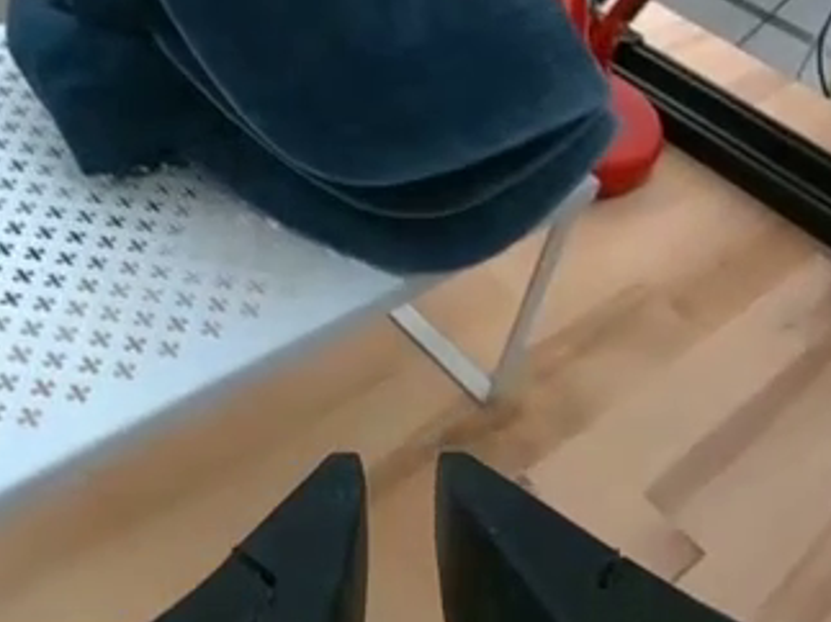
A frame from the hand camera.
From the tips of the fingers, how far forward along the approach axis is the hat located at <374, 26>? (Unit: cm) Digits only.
19.6
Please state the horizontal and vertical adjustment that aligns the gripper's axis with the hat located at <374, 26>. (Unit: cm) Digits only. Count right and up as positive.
[0.5, 5.8]
